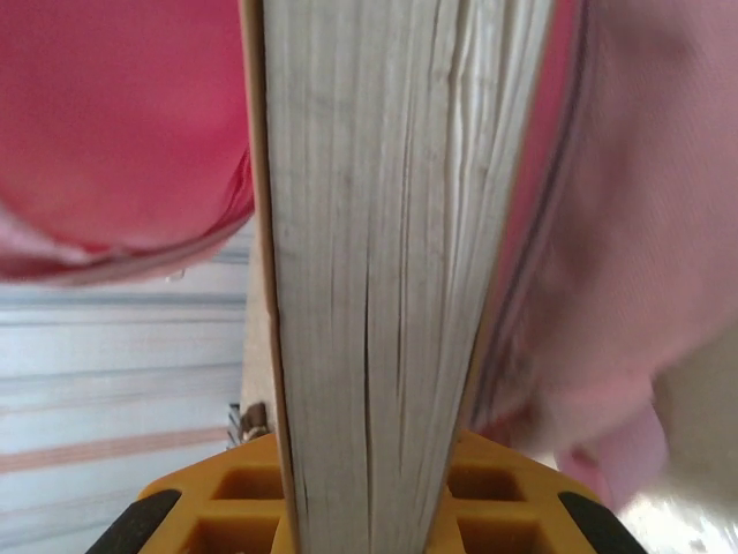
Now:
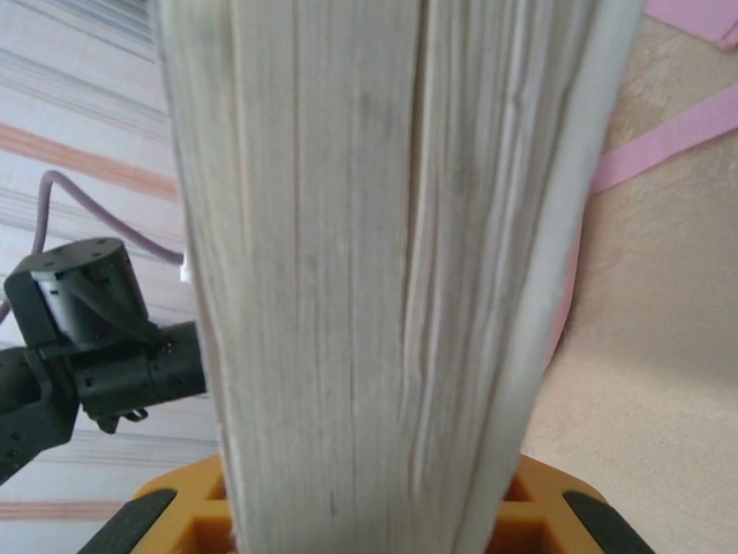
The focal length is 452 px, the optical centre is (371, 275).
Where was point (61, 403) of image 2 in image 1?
out of view
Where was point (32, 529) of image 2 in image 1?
[26, 480]
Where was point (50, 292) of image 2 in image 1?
out of view
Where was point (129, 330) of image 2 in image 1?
out of view
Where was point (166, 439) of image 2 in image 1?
[150, 371]
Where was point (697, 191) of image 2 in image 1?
out of view
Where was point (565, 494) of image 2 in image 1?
on the gripper
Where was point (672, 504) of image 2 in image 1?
out of view
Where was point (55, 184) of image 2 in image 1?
out of view
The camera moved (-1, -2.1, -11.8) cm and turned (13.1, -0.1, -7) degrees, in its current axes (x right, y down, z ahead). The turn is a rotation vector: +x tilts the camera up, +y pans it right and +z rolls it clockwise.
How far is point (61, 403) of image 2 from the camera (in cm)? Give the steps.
Same point in image 1: out of view, so can't triangulate
Depth ≈ 27.9 cm
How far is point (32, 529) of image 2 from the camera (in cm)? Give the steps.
Same point in image 1: (26, 480)
Lens distortion: small
With the camera's turn undone = (26, 480) rotated by (-13.1, 0.1, 7) degrees = (-51, 568)
Parallax in x = -51 − 32 = -83 px
Pixels from centre = -51 − 371 = -422 px
Depth = (focal length × move right − pixels from centre × move ahead) ÷ parallax = (452 × (-1) − (-422) × (-11.8)) ÷ (-83) = (-452 − 4979.6) ÷ (-83) = -5431.6 ÷ (-83) = 65.4 cm
